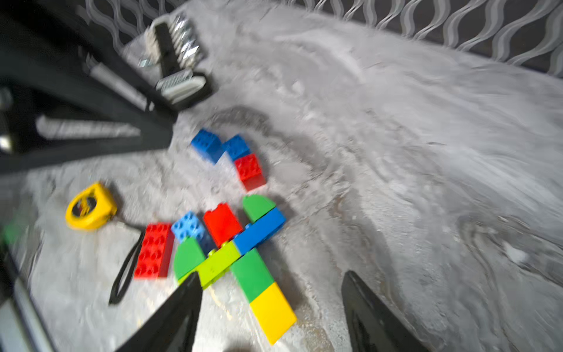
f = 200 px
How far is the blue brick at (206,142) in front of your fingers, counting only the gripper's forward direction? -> Looks like 21.7 cm.
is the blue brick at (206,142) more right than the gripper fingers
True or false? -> False
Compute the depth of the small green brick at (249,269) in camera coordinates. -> 21.1 cm.
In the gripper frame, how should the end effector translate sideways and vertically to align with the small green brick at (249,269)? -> It's 2.6 cm left and 9.2 cm down in the gripper's frame.
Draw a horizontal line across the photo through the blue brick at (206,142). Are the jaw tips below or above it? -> The jaw tips appear below the blue brick at (206,142) in the photo.
